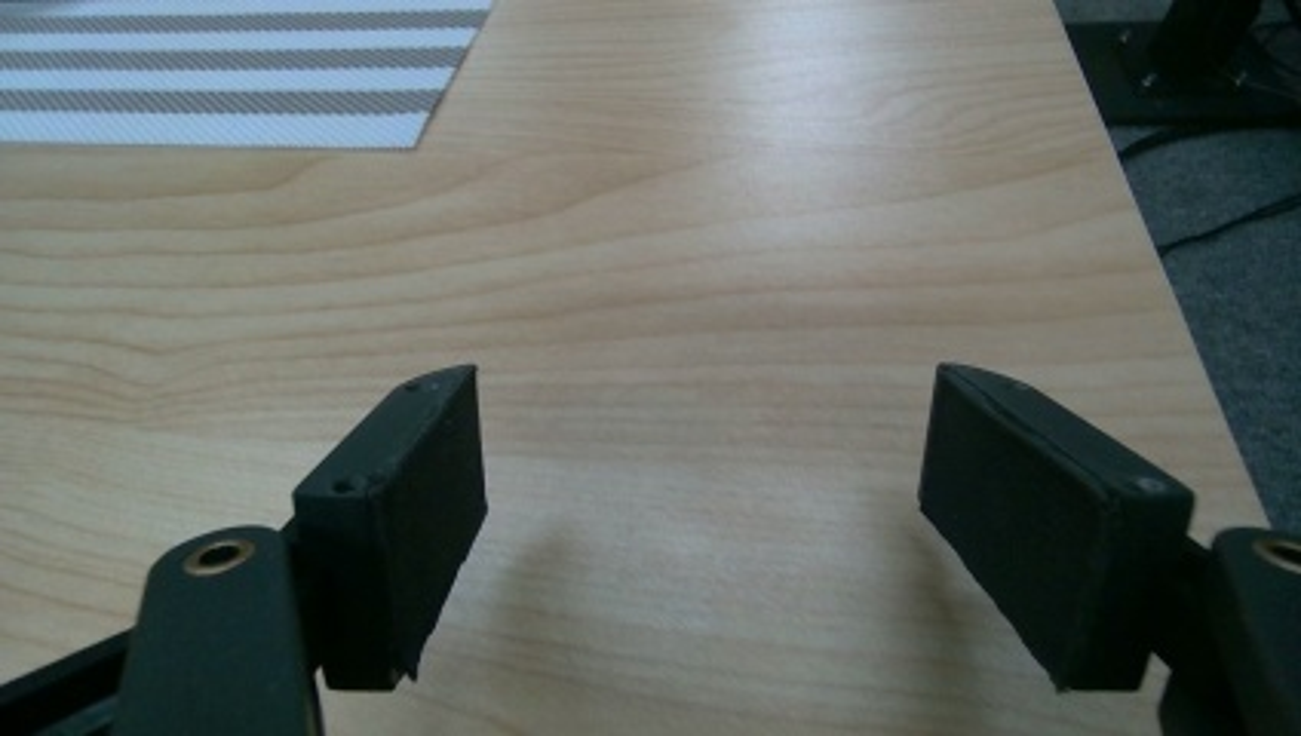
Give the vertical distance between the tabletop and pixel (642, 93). roughly 0.0 cm
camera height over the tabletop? roughly 10.9 cm
